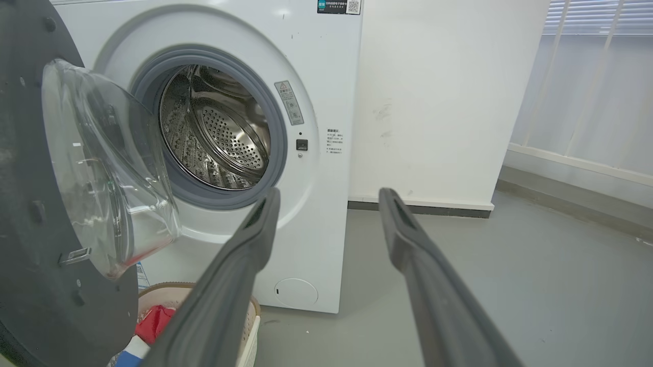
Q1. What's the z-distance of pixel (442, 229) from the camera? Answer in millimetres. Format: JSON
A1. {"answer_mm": 1082}

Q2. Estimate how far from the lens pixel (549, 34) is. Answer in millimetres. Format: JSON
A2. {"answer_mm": 1248}

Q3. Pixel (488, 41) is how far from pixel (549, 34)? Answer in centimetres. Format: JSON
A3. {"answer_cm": 74.0}

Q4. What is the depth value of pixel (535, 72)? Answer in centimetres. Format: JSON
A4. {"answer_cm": 133.5}

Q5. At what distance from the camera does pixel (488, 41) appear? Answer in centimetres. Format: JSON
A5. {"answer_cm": 88.0}

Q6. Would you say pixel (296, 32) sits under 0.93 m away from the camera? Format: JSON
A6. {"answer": true}

